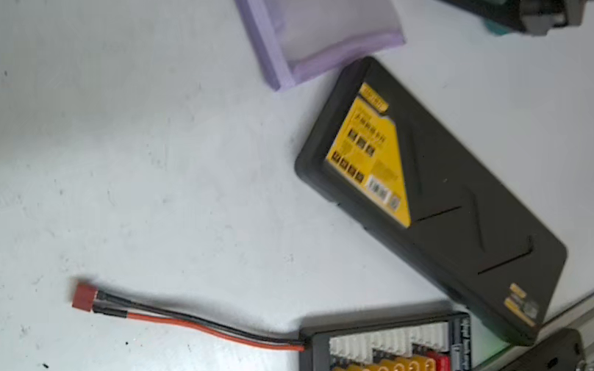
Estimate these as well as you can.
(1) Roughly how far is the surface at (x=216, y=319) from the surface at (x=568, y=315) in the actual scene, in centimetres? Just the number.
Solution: 34.1
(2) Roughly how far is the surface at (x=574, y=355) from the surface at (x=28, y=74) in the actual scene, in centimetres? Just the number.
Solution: 47.8
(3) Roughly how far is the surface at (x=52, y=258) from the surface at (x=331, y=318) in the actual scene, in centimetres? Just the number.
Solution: 18.6
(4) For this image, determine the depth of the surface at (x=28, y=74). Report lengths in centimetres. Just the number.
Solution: 25.9
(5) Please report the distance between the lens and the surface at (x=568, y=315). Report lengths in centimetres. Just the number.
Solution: 46.8
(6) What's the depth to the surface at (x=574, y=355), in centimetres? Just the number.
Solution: 45.3
